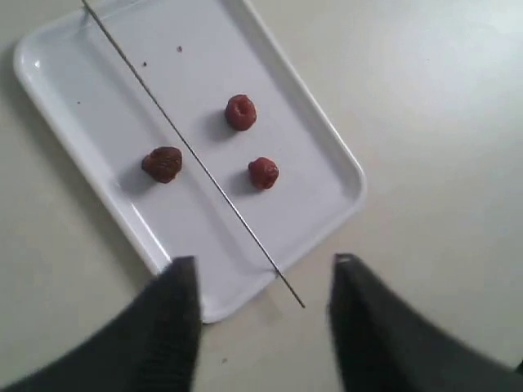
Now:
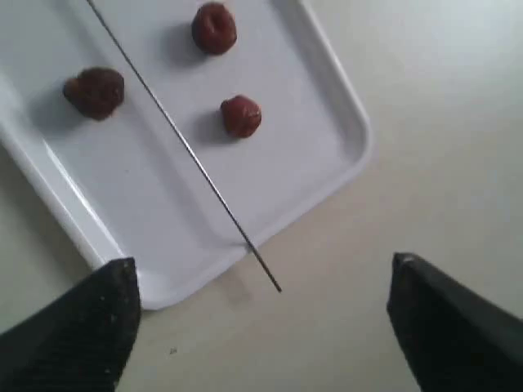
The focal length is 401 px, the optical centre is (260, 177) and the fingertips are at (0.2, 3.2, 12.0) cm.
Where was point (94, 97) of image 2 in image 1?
[162, 167]
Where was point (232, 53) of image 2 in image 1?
[254, 128]
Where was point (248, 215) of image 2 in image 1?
[275, 246]
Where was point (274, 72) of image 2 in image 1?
[285, 139]
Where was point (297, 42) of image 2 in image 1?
[302, 117]
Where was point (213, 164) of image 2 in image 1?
[245, 210]
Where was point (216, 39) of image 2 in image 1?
[242, 120]
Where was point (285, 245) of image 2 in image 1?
[305, 270]
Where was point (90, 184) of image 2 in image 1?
[160, 228]
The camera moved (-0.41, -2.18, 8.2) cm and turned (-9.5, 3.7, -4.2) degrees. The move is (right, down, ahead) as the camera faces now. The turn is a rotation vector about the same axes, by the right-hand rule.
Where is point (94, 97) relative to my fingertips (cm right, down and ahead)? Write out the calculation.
Match in image 1: (162, 167)
Lens distortion: small
With the camera's turn undone = (162, 167) rotated by (9.5, -3.7, 4.2) degrees = (135, 90)
Shift in x = 135 − 94 = 41 px
Pixels from centre = 135 − 260 = -125 px
Depth = (focal length × move right − pixels from centre × move ahead) ÷ shift = (401 × (-0.41) − (-125) × 8.2) ÷ 41 = (-164.41 − (-1025)) ÷ 41 = 860.59 ÷ 41 = 21.0 cm
Right of the camera ≈ -8.5 cm
Down from the camera ≈ -4.1 cm
From the fingertips = (right, down, depth) − fingertips = (-8.5, -4.1, 21.0) − (0.2, 3.2, 12.0) = (-8.7, -7.3, 9.0) cm
Between the fingers? no
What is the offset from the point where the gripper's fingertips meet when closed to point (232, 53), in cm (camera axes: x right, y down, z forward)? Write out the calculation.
Match in image 1: (254, 128)
Lens distortion: small
With the camera's turn undone = (254, 128) rotated by (9.5, -3.7, 4.2) degrees = (234, 57)
Shift in y = 57 − 53 = 4 px, too small to triangulate
Depth ≈ 24.7 cm
Right of the camera = (x − centre x) × depth ÷ focal length = (232 − 260) × 24.7 ÷ 401 = -1.7 cm
Down from the camera = (y − centre y) × depth ÷ focal length = (53 − 177) × 24.7 ÷ 401 = -7.6 cm
From the fingertips = (right, down, depth) − fingertips = (-1.7, -7.6, 24.7) − (0.2, 3.2, 12.0) = (-1.9, -10.8, 12.7) cm
Between the fingers? no
